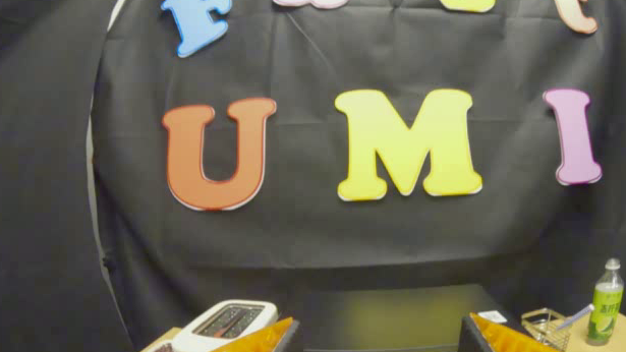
camera to the point at (356, 157) distance pls
Answer:
78.8 centimeters
Depth of the point at (595, 342) from the viewer?
Answer:
38.2 centimeters
What distance separates the point at (198, 199) from the camera?
Answer:
81.0 centimeters
200 centimeters — is the point at (489, 38) closer than that to the camera? Answer yes or no.
Answer:
yes
